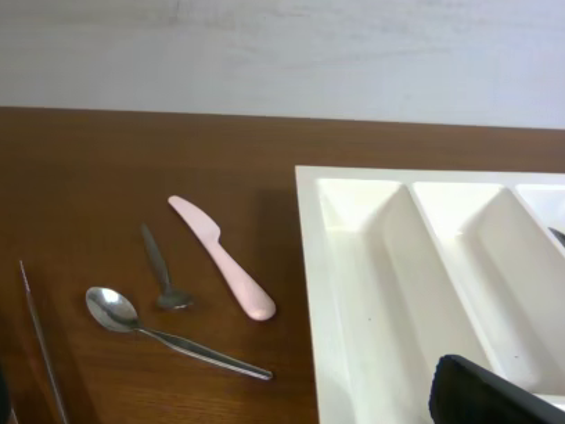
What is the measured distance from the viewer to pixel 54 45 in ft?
1.865

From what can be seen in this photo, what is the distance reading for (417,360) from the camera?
307mm

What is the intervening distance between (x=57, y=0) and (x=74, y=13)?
2.4 cm

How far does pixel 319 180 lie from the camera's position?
1.252ft

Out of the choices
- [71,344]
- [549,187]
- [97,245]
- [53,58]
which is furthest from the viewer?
[53,58]

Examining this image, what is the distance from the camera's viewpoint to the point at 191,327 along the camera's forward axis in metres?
0.308

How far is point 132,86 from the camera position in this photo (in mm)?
596

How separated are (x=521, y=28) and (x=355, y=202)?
1.082 ft

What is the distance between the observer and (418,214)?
0.361 metres

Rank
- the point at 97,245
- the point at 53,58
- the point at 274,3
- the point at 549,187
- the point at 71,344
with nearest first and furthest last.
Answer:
the point at 71,344
the point at 97,245
the point at 549,187
the point at 274,3
the point at 53,58

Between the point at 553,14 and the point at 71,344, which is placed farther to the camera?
the point at 553,14

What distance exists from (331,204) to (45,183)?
0.297 m

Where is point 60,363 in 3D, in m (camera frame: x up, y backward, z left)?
(-0.099, -0.273, 0.144)

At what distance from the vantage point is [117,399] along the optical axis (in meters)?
0.257

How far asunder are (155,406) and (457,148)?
45.1cm

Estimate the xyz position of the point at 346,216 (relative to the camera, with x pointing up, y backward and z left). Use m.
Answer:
(-0.004, -0.403, -0.054)

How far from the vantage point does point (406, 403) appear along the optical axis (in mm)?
280

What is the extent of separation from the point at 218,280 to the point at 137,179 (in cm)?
17.9

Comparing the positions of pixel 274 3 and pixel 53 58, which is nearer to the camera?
pixel 274 3

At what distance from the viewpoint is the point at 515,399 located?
0.250 feet

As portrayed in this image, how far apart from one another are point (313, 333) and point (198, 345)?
89 mm

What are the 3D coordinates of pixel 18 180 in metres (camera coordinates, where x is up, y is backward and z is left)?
(0.034, -0.450, 0.283)

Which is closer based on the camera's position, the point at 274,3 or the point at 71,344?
the point at 71,344
